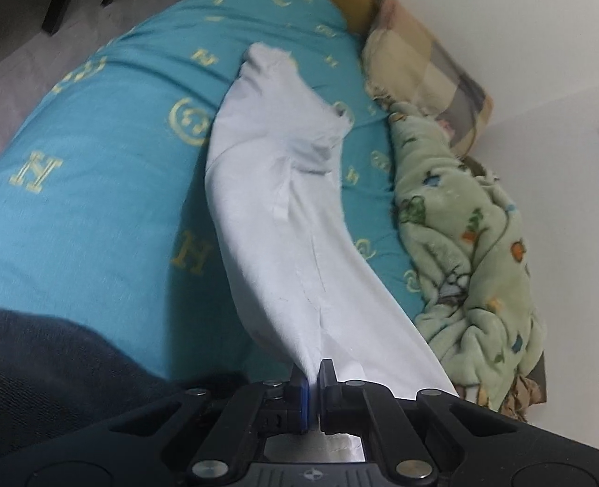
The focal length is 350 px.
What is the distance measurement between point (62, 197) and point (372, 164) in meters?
0.754

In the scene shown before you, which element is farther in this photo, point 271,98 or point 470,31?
point 470,31

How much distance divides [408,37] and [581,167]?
0.796m

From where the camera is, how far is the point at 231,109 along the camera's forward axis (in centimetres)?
46.9

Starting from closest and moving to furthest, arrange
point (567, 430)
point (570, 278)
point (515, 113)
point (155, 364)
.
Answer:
point (155, 364), point (567, 430), point (570, 278), point (515, 113)

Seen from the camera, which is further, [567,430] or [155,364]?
[567,430]

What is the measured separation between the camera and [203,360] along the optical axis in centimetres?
35.9

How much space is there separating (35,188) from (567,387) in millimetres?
1191

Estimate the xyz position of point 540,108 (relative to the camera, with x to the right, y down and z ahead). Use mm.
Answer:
(1077, -653, 1211)

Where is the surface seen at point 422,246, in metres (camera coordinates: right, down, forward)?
(0.295, 0.003, 0.799)

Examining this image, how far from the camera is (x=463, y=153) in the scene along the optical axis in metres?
1.294

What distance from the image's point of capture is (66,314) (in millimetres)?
266

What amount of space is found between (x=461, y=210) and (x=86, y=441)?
83.4 centimetres

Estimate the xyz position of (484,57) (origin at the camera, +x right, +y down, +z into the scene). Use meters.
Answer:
(0.749, -0.805, 1.146)

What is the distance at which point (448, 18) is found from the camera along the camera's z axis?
41.99 inches

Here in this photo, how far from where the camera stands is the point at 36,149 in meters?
0.290

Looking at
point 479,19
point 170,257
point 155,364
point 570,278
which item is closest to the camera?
point 155,364

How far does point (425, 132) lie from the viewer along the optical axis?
0.918 metres

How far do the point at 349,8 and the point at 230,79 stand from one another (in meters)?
0.811

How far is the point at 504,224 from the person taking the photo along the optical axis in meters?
0.750

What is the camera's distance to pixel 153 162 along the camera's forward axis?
38.3 centimetres

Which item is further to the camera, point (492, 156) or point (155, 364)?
point (492, 156)

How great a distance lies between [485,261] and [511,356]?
9.19 inches
